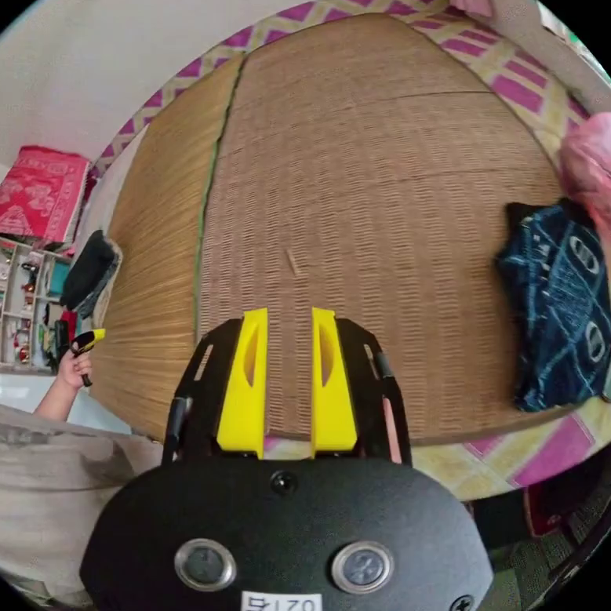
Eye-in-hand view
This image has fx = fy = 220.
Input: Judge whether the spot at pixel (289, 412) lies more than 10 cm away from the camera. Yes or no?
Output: yes
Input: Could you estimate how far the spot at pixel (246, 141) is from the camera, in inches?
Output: I'd say 18.2 in.
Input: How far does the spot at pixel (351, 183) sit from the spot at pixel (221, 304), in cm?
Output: About 31.5 cm, straight-line.
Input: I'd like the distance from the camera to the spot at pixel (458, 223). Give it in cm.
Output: 26.8 cm.
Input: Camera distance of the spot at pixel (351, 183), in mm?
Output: The depth is 339 mm.
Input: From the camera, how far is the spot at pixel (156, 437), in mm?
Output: I'd say 411 mm.
